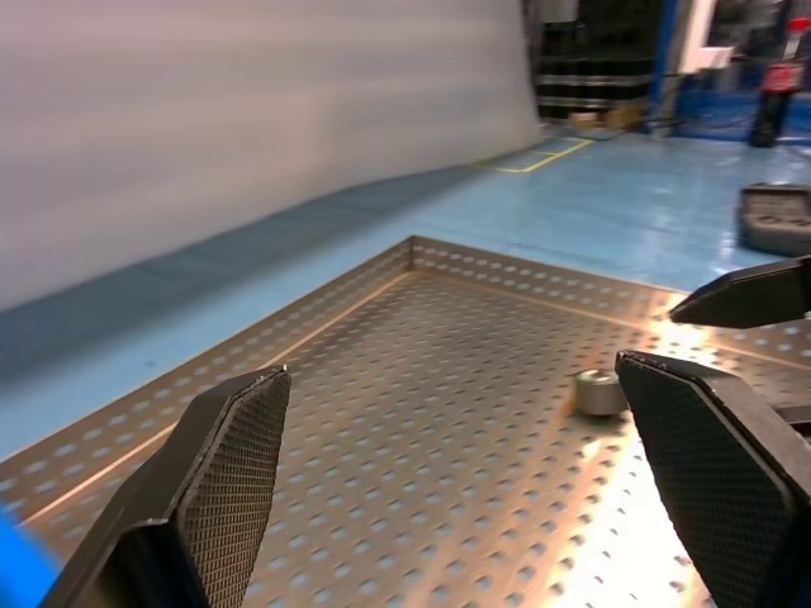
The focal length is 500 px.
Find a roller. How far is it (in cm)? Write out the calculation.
Pixel: (600, 392)
Endpoints: (600, 370), (600, 416)
Size in the image = 416 - 370 = 46 px
Actual size ~ 3.1 cm
Distance from the camera = focal length * actual size / size in the image = 500 * 3.1 / 46 = 33.7 cm
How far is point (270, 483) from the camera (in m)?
0.091
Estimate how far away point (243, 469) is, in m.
0.079
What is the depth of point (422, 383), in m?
0.360
